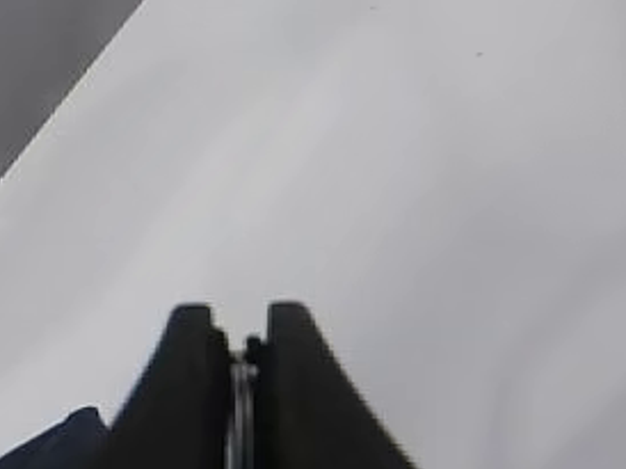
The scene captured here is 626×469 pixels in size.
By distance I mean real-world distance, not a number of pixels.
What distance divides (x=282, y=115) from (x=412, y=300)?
0.176m

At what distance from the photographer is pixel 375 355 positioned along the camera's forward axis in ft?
1.533

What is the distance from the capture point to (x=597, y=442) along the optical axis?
0.380 metres

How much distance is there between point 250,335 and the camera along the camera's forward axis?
10.9cm

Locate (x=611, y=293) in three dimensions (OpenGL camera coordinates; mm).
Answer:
(105, -20, -406)

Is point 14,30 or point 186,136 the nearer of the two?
point 186,136

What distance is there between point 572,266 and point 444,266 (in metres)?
0.060

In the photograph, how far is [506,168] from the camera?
18.64 inches

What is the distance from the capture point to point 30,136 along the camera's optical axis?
127.5cm

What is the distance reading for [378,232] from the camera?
50.6cm

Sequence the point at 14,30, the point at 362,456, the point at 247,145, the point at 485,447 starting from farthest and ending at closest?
the point at 14,30
the point at 247,145
the point at 485,447
the point at 362,456

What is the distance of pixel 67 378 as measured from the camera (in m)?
0.613

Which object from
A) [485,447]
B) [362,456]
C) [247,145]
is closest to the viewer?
[362,456]

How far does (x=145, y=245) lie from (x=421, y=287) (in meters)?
0.216

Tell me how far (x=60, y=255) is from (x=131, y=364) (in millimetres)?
140

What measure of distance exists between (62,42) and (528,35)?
0.827 metres

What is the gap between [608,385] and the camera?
38.8cm

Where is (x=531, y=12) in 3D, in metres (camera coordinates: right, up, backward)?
(0.100, 0.102, -0.515)

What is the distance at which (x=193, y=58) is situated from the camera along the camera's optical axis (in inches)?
28.12

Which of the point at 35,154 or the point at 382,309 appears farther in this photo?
the point at 35,154

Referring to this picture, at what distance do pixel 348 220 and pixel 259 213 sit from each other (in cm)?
6.7

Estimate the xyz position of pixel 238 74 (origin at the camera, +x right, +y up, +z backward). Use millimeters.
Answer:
(-44, 96, -665)

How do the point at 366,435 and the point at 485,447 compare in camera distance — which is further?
the point at 485,447
